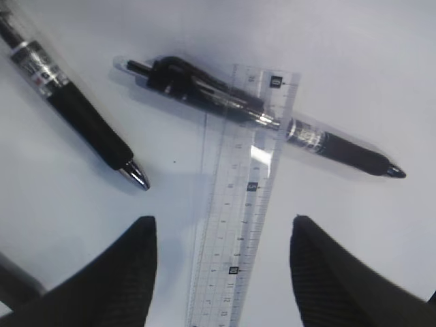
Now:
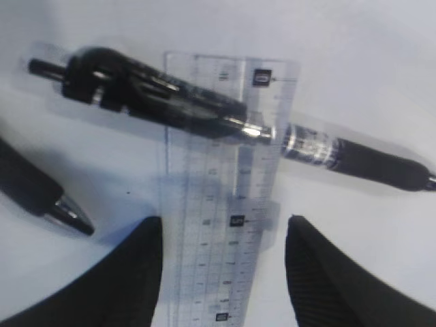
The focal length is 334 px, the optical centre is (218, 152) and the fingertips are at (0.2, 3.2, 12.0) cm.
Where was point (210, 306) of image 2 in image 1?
[226, 259]
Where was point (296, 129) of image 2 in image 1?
[296, 122]
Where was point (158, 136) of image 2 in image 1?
[199, 121]
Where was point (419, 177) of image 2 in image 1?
[383, 165]
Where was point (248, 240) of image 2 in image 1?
[258, 204]
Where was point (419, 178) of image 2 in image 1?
[382, 166]
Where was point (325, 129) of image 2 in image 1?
[316, 124]
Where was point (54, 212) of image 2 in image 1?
[126, 169]
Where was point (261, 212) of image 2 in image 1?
[270, 181]
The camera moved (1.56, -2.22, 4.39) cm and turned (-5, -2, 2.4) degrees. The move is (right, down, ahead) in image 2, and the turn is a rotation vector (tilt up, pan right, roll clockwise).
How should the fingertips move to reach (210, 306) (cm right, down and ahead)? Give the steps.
In image 1: (226, 259)
Lens distortion: small
With the camera's turn undone = (226, 259) rotated by (5, 2, -2.4) degrees = (241, 227)
Parallax in y = 227 - 306 = -79 px
Pixels from centre = 227 - 152 = 75 px
Depth = (focal length × move down - pixels from centre × move ahead) / parallax = (334 × (-2.22) - 75 × 4.39) / (-79) = (-741.48 - 329.25) / (-79) = -1070.73 / (-79) = 13.6 cm
Right of the camera = (x - centre x) × depth / focal length = (210 - 218) × 13.6 / 334 = -0.3 cm
Down from the camera = (y - centre y) × depth / focal length = (306 - 152) × 13.6 / 334 = 6.3 cm
From the fingertips = (right, down, depth) - fingertips = (-0.3, 6.3, 13.6) - (0.2, 3.2, 12.0) = (-0.5, 3.1, 1.6) cm
Between the fingers? no
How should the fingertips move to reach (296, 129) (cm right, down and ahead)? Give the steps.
In image 1: (296, 122)
Lens distortion: small
With the camera's turn undone = (296, 122) rotated by (5, 2, -2.4) degrees = (307, 88)
Parallax in y = 88 - 129 = -41 px
Pixels from centre = 88 - 152 = -64 px
Depth = (focal length × move down - pixels from centre × move ahead) / parallax = (334 × (-2.22) - (-64) × 4.39) / (-41) = (-741.48 - (-280.96)) / (-41) = -460.52 / (-41) = 11.2 cm
Right of the camera = (x - centre x) × depth / focal length = (296 - 218) × 11.2 / 334 = 2.6 cm
Down from the camera = (y - centre y) × depth / focal length = (129 - 152) × 11.2 / 334 = -0.8 cm
From the fingertips = (right, down, depth) - fingertips = (2.6, -0.8, 11.2) - (0.2, 3.2, 12.0) = (2.4, -4.0, -0.8) cm
Between the fingers? no
